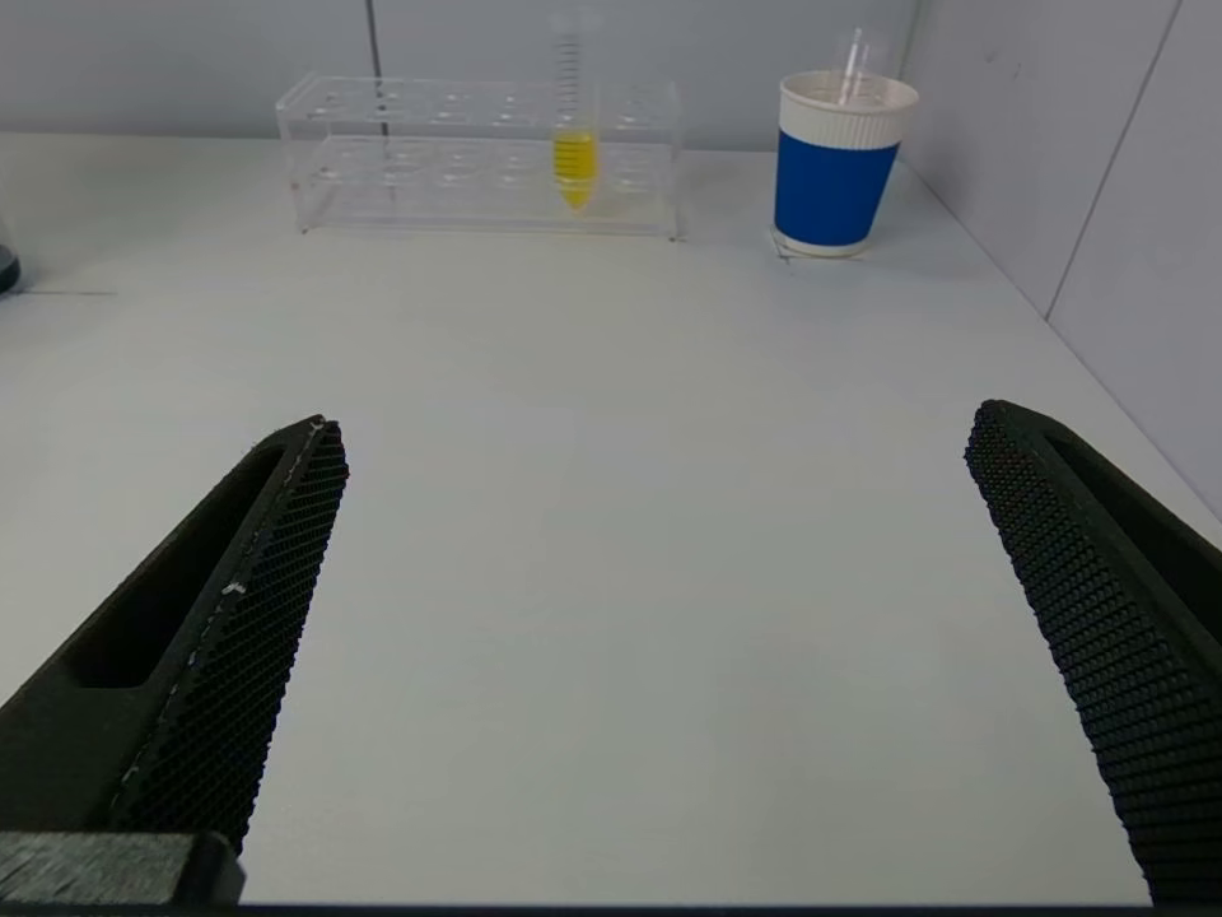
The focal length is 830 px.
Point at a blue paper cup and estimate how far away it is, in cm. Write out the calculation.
Location: (838, 138)
Opposite edges: (840, 256), (849, 105)
Span in the image = √((849 − 840)² + (256 − 105)²) = 151 px
Physical span ≈ 8.9 cm
Depth = focal length × physical span ÷ span in the image = 830 × 8.9 ÷ 151 = 48.9 cm
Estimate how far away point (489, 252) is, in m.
0.494
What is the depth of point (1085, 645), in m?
0.095
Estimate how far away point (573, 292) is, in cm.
45.6
